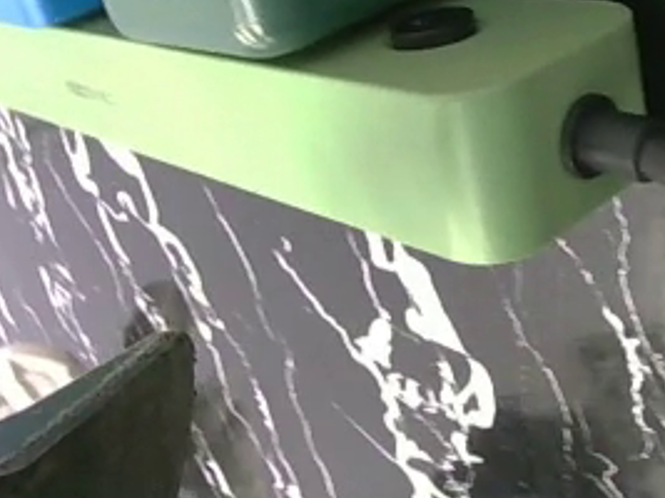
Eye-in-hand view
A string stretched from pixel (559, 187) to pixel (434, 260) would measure 9 centimetres.
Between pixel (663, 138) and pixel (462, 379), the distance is 12 centimetres.
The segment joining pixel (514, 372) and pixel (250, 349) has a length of 14 centimetres.
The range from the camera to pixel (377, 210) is 16 centimetres.
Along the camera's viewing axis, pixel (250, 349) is 34 centimetres out.
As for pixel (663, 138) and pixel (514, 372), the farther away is pixel (514, 372).
